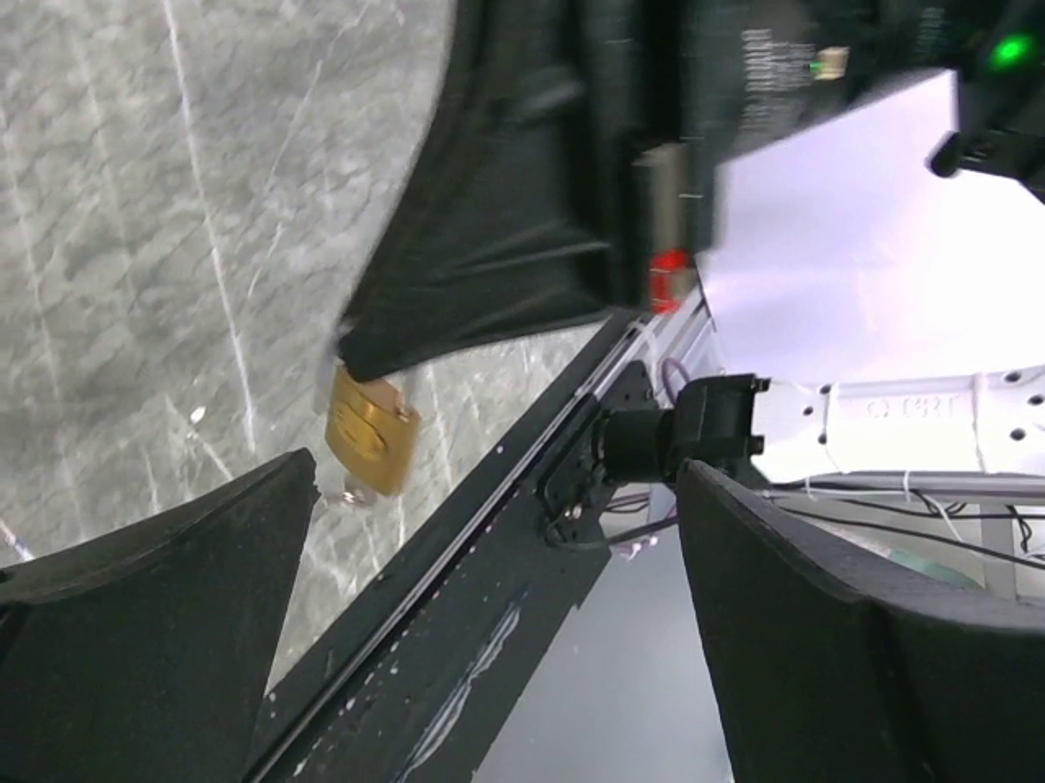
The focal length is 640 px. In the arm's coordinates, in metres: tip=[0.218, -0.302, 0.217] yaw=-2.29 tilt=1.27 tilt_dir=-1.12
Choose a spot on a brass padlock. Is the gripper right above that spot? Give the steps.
Brass padlock: at (371, 420)
Where the gripper would land: (139, 490)
Offset right in the image ≈ 0.006 m
Offset up in the image ≈ 0.017 m
Image right, in the arm's axes = (cos(yaw), sin(yaw)) = (cos(-2.29), sin(-2.29)) = (-0.659, -0.752)
Image up, in the arm's axes = (-sin(yaw), cos(yaw)) = (0.752, -0.659)
Move = offset right * image right + offset up * image up = 0.006 * (-0.659, -0.752) + 0.017 * (0.752, -0.659) = (0.009, -0.016) m
Target = tip + move = (0.218, -0.302) + (0.009, -0.016) = (0.227, -0.318) m
Length of the move = sqrt(0.009^2 + (-0.016)^2) = 0.018 m
Lined up (within 0.02 m)? 0.018 < 0.02, so yes
